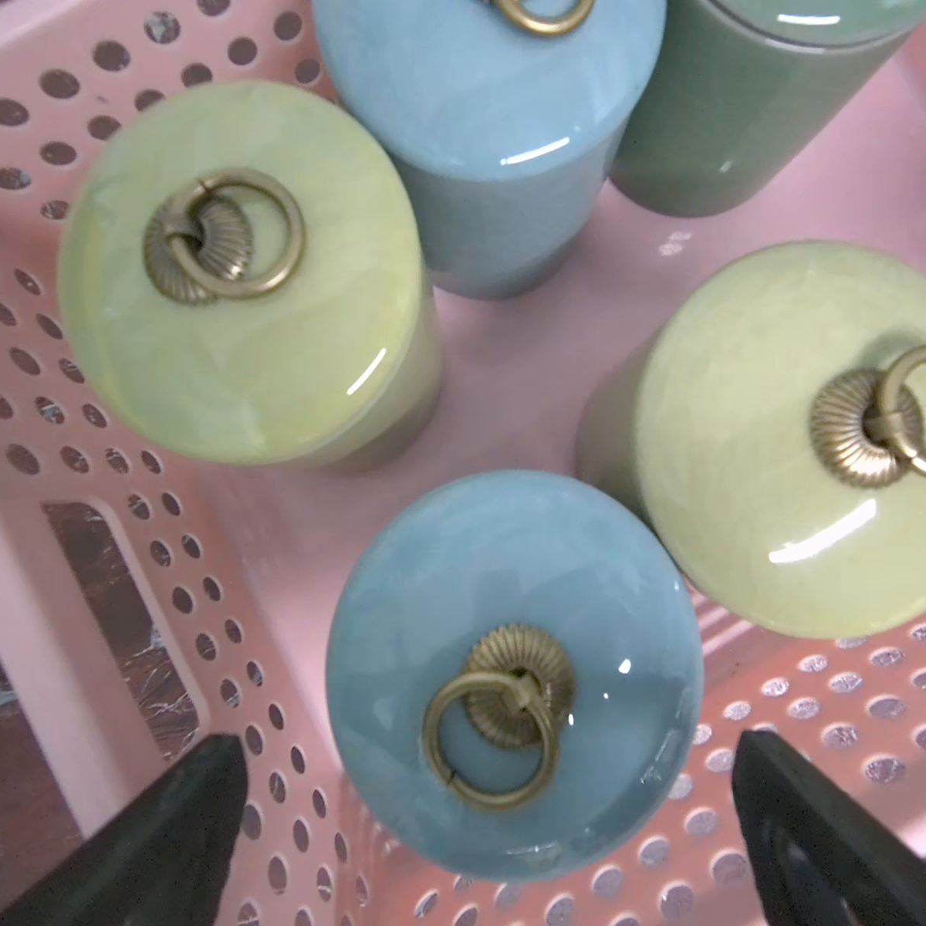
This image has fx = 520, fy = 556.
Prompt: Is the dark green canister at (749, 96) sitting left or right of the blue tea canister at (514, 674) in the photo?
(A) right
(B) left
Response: A

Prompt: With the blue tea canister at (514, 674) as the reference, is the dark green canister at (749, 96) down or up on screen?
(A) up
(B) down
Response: A

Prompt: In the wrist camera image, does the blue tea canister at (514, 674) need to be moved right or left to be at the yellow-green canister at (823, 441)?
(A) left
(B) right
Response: B

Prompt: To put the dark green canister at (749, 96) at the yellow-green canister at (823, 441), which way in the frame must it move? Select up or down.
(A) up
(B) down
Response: B

